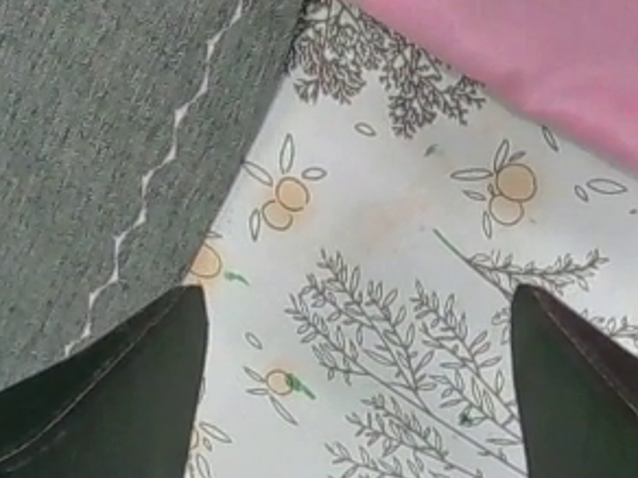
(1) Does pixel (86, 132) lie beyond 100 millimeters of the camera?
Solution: yes
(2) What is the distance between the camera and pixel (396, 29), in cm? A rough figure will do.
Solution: The depth is 20 centimeters.
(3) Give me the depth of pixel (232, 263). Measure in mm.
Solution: I'd say 249 millimeters.
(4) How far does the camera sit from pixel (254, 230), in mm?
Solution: Estimated at 243 millimeters.
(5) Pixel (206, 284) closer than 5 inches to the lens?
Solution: no
